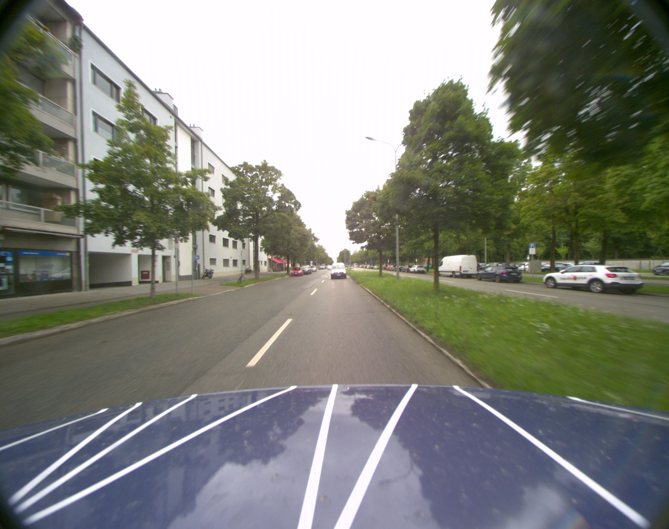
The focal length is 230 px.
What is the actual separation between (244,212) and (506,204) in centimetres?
2211

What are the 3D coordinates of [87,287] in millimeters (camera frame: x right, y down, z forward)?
(-14541, 1218, 13748)

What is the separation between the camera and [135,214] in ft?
31.6

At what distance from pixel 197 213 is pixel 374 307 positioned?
30.4 ft

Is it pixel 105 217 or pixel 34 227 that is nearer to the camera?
pixel 105 217

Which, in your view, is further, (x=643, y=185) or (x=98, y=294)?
(x=98, y=294)

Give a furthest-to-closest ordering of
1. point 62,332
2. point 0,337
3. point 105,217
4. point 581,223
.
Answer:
point 581,223, point 105,217, point 62,332, point 0,337

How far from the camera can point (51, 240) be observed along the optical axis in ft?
39.7

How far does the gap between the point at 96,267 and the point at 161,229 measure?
12.5 meters

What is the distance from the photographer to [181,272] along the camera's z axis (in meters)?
23.3

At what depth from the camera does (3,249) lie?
408 inches

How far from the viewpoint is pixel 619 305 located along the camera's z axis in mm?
8899

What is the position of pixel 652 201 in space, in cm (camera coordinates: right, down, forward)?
(1375, -284, 1019)

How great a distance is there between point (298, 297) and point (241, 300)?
290cm

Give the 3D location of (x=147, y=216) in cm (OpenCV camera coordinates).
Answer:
(-782, -209, 973)

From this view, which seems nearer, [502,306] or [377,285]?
[502,306]

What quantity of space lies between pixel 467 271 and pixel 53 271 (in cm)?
3248

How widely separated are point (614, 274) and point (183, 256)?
3176cm

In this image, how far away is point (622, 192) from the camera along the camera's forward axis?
38.9 feet

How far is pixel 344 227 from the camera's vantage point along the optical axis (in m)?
25.5

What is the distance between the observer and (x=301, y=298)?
1212cm

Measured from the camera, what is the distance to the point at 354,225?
2224 centimetres

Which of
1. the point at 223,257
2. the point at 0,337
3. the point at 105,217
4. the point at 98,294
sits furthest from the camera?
the point at 223,257
